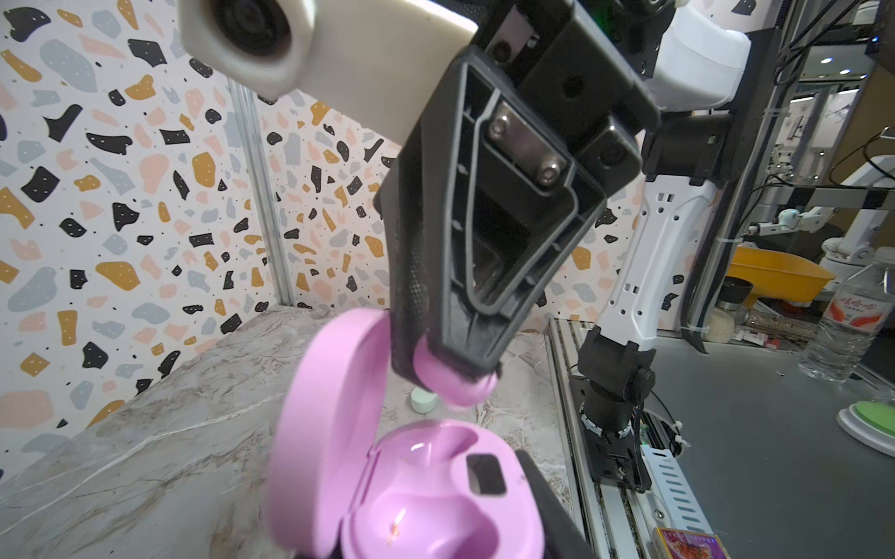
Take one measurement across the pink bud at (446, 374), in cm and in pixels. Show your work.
Physical size ~ 2.0 cm
Endpoints: (413, 357), (487, 397)
Size in pixels = sqrt((487 - 413)**2 + (397 - 357)**2) = 84 px
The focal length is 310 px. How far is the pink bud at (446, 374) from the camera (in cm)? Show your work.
Depth = focal length * physical size / size in pixels = 310 * 2.0 / 84 = 7.4 cm
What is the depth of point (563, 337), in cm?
71.1
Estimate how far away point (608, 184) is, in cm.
10.8
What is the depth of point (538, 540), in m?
0.061
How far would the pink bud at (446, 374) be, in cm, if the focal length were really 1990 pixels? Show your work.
Depth = focal length * physical size / size in pixels = 1990 * 2.0 / 84 = 47.4 cm
